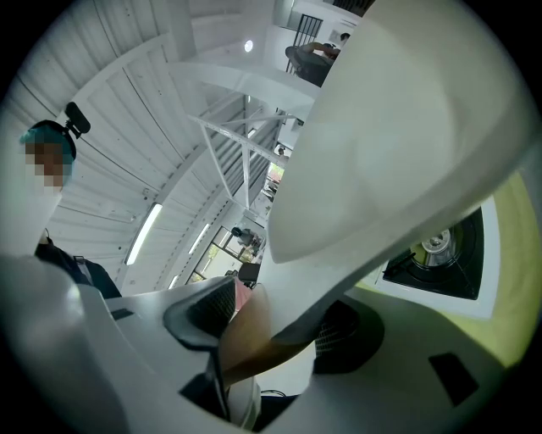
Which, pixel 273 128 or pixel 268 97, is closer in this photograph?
pixel 268 97

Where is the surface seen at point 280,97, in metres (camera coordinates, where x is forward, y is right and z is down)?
(0.761, 0.083, -0.897)

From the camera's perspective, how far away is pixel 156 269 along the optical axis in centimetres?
289.3

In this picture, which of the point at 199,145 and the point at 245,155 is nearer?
the point at 245,155

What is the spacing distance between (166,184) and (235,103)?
1.93 m

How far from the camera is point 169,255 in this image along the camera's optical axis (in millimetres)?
3366

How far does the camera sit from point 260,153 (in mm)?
812

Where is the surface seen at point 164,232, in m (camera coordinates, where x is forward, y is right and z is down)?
(2.655, -2.617, 0.400)

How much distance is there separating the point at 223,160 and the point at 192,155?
124.8cm

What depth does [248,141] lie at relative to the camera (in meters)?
0.78

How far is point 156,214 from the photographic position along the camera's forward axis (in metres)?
1.68

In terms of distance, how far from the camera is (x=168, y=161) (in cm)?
173.3

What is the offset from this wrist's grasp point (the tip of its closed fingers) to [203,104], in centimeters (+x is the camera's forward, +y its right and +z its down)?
(141.9, -105.3, -184.9)

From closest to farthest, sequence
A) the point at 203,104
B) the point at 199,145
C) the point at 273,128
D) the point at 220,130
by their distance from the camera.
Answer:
the point at 220,130, the point at 273,128, the point at 203,104, the point at 199,145

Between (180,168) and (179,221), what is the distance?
1699 millimetres

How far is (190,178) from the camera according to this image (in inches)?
102.81

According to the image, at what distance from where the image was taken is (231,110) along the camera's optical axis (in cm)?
100.6

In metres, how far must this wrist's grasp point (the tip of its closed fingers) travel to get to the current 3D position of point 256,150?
0.86

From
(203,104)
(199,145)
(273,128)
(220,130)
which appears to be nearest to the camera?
(220,130)

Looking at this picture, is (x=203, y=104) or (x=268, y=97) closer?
(x=268, y=97)

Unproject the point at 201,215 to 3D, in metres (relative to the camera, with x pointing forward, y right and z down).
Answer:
(3.917, -2.225, -0.029)

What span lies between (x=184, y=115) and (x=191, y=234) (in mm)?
3374

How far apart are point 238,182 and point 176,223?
2.12 metres

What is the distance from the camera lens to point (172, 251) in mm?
3413

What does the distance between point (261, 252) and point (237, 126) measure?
6.347ft
